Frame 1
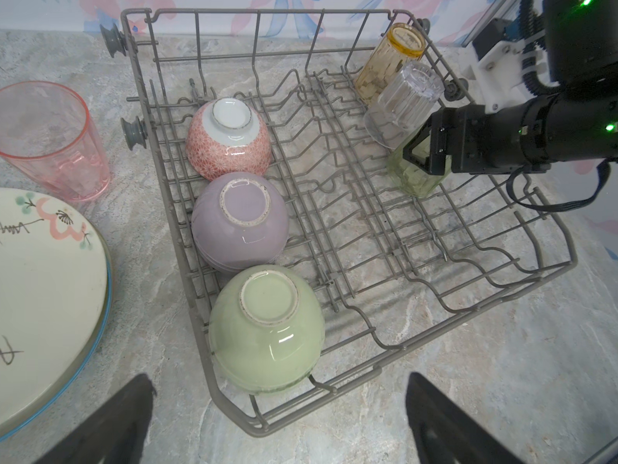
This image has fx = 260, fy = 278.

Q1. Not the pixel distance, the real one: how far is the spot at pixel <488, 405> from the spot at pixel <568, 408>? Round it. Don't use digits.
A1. thirteen centimetres

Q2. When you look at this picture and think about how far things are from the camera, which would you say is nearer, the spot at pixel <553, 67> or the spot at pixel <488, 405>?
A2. the spot at pixel <553, 67>

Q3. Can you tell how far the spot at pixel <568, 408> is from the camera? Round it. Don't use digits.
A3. thirty-eight centimetres

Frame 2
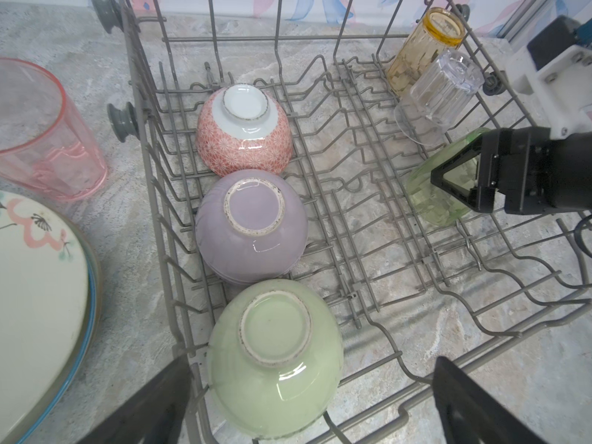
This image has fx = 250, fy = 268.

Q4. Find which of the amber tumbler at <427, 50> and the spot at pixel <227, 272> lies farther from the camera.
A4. the amber tumbler at <427, 50>

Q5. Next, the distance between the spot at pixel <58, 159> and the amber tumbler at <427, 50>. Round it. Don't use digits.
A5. forty-three centimetres

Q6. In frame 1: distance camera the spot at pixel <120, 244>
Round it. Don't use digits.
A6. twenty-seven centimetres

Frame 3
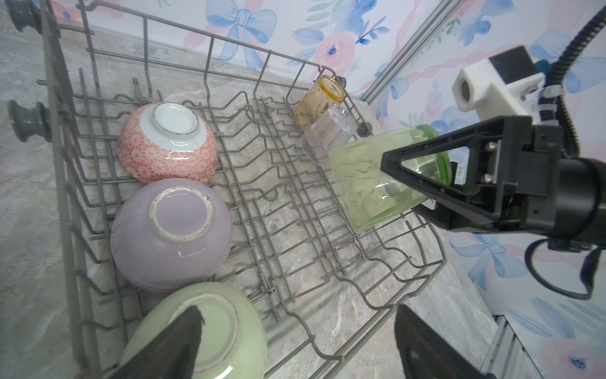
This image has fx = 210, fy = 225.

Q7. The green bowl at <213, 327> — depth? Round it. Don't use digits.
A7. sixteen centimetres

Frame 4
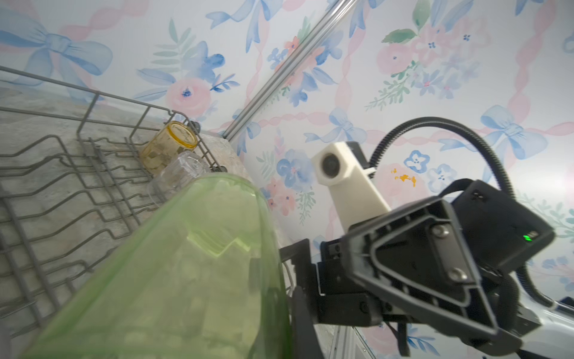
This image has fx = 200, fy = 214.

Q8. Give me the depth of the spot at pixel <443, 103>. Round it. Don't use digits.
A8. fifty-five centimetres

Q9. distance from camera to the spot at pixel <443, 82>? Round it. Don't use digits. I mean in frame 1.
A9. forty-four centimetres

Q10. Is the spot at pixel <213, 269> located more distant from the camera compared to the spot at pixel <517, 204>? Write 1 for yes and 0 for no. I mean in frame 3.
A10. 1

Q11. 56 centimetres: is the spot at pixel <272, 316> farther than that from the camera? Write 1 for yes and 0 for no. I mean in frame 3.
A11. 0

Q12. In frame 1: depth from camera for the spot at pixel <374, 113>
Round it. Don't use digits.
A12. forty-three centimetres

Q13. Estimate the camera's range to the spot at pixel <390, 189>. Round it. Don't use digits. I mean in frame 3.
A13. nineteen centimetres

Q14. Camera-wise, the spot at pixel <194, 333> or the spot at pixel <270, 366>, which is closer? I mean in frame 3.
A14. the spot at pixel <194, 333>

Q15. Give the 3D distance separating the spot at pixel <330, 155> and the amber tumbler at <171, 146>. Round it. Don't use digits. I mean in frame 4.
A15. thirty-three centimetres

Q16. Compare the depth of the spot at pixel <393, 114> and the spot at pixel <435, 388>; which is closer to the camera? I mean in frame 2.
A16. the spot at pixel <435, 388>

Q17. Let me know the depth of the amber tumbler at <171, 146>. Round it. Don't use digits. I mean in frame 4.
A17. thirty-nine centimetres

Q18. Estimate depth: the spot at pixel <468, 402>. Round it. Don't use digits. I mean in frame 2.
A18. seven centimetres

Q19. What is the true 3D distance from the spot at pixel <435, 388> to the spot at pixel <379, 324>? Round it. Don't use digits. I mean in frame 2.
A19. eighteen centimetres

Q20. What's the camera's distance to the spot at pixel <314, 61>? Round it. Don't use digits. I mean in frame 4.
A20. sixty-nine centimetres

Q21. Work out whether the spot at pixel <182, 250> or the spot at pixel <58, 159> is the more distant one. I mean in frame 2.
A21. the spot at pixel <182, 250>

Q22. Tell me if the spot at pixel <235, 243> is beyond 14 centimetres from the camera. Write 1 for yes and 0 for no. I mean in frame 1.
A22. 1

